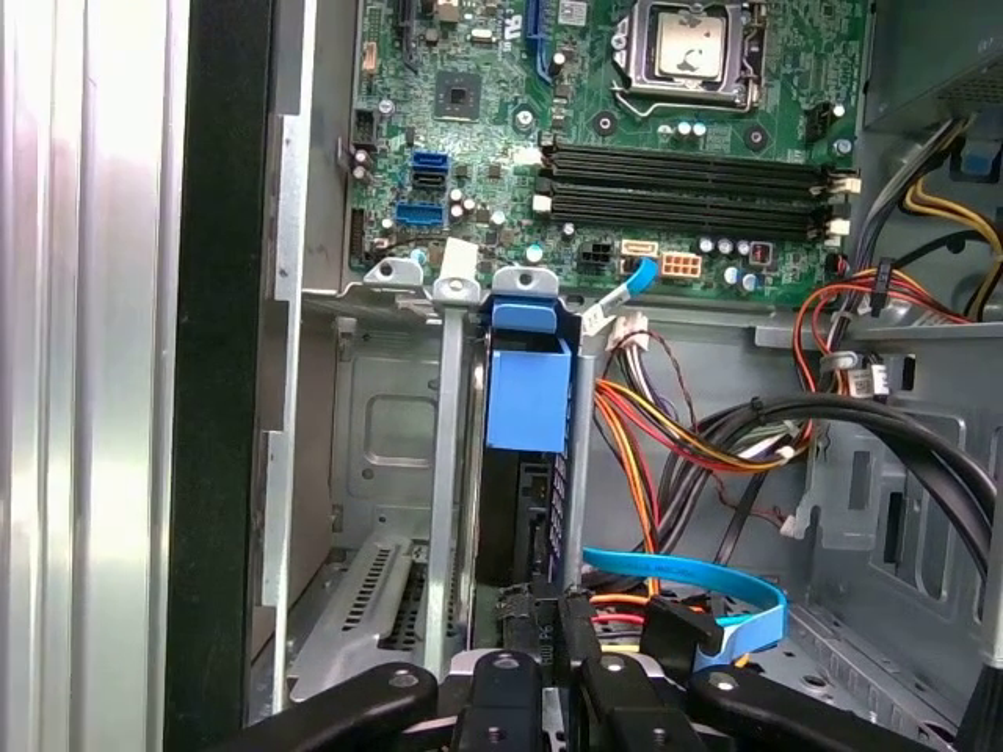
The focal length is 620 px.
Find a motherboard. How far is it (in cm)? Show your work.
Position in the image: (575, 137)
Edges: (353, 130), (853, 154)
Size in the image = √((853 - 353)² + (154 - 130)²) = 501 px
Physical size ≈ 25.1 cm
Depth = focal length · physical size / size in the image = 620 · 25.1 / 501 = 31.1 cm
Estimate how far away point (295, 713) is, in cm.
9.7
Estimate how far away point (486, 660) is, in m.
0.114
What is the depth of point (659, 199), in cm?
30.5
